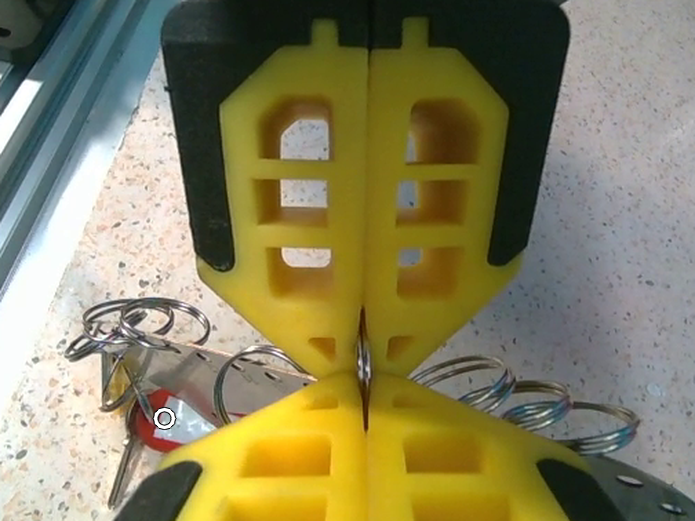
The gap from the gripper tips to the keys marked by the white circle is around 12.9 cm.
